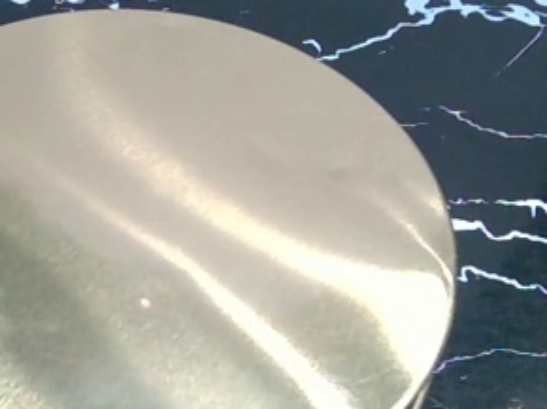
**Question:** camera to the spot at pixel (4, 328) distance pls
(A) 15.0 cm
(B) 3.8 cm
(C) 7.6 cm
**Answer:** C

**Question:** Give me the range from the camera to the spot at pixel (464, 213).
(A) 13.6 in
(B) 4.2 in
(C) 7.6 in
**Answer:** C

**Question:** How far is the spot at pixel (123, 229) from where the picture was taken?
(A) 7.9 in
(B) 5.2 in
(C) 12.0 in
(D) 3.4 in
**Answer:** D

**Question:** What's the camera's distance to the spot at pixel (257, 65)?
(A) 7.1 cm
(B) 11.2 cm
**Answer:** B

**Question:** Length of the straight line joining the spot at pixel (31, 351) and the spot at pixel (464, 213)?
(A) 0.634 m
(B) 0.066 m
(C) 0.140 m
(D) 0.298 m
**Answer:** C

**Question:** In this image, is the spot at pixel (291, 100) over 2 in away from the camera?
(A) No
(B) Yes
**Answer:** B

